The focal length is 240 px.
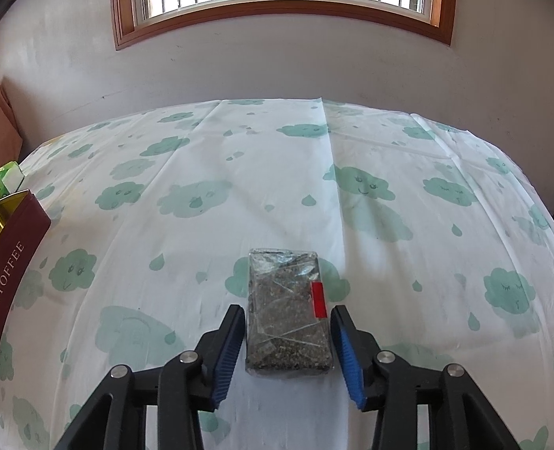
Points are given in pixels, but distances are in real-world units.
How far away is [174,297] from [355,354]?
0.11 metres

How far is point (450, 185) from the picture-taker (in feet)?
0.70

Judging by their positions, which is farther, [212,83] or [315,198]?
[212,83]

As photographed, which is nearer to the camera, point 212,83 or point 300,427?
point 300,427

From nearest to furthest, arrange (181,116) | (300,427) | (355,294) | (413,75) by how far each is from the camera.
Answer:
1. (300,427)
2. (355,294)
3. (181,116)
4. (413,75)

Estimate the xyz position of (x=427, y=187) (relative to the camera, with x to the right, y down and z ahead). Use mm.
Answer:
(148, -40, 207)

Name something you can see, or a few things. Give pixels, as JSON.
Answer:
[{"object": "clear-wrapped dark seed bar", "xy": [287, 312]}]

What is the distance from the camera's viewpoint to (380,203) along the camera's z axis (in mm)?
188

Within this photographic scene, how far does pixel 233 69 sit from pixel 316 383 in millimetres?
1114

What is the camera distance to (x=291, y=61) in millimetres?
840

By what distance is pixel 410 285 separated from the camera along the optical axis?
0.13 m

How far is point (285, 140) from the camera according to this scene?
10.47 inches

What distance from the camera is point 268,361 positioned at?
8.6cm

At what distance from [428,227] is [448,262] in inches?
1.38

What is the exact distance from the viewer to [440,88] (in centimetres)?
76.8

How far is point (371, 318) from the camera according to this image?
121 mm

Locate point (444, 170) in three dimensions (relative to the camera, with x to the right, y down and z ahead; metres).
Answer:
(0.196, -0.070, 0.233)

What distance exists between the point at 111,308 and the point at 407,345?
0.601 feet
